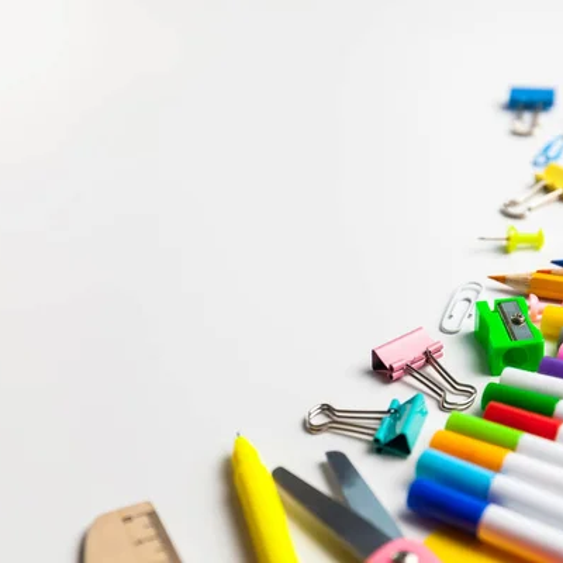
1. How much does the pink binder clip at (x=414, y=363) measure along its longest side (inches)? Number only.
1.3
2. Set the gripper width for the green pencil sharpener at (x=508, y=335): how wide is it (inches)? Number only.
0.6
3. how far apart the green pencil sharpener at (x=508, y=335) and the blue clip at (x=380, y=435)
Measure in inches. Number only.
2.2
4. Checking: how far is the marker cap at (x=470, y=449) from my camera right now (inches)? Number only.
14.6
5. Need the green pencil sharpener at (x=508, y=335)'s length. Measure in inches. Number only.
1.0
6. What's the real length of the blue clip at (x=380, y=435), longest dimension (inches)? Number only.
1.3
